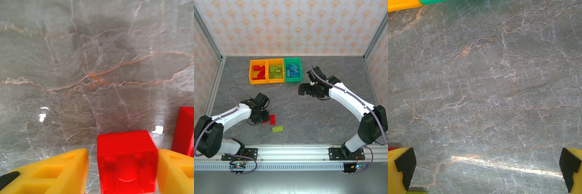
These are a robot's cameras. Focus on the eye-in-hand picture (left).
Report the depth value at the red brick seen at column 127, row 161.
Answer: 0.08 metres
